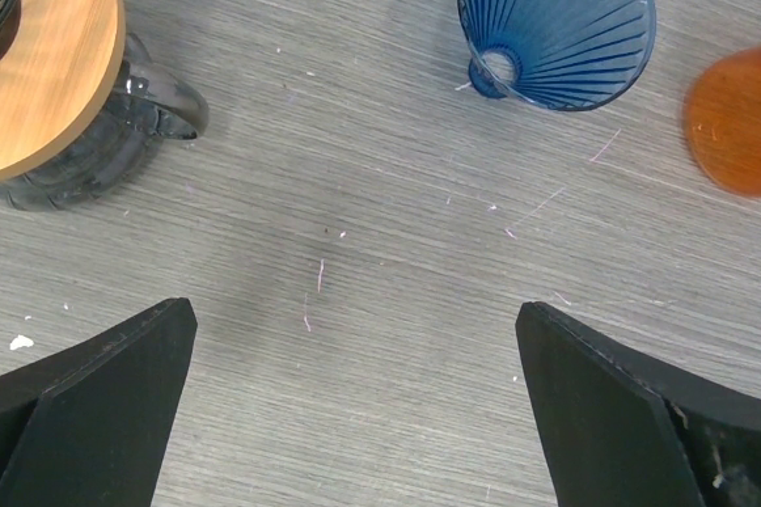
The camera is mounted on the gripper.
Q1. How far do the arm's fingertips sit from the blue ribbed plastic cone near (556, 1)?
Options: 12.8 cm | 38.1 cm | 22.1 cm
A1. 22.1 cm

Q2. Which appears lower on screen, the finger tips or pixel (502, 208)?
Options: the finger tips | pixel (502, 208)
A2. the finger tips

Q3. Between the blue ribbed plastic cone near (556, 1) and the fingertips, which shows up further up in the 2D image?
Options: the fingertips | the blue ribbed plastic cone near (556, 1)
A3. the blue ribbed plastic cone near (556, 1)

